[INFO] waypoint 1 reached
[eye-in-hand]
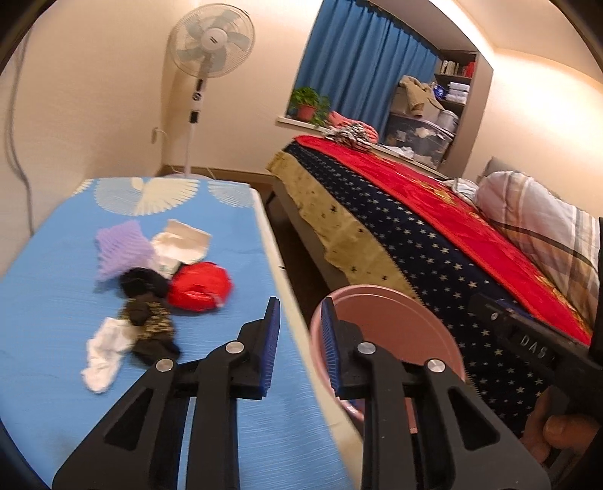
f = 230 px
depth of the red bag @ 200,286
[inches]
9.3 inches
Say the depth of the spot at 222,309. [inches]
9.9 inches
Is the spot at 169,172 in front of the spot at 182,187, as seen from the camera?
nope
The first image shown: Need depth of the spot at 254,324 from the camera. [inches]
3.7 inches
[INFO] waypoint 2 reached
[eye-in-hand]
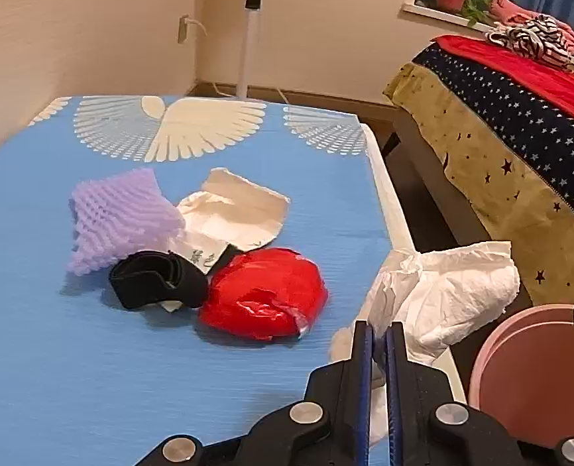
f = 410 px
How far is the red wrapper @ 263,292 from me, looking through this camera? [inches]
9.4 inches
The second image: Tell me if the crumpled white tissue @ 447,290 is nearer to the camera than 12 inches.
yep
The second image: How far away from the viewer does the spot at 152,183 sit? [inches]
13.4 inches
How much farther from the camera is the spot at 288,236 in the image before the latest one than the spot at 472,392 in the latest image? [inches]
37.5 inches
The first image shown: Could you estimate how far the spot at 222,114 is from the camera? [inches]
49.2 inches
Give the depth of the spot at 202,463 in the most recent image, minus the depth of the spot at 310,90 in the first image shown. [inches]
-57.8 inches
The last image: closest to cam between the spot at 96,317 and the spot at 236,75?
the spot at 96,317
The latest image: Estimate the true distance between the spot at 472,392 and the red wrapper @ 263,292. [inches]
5.6 inches
